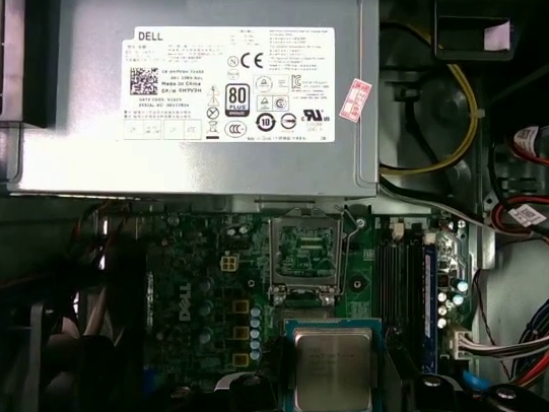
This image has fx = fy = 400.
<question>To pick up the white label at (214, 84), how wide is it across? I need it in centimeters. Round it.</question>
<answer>Something like 4 cm.</answer>
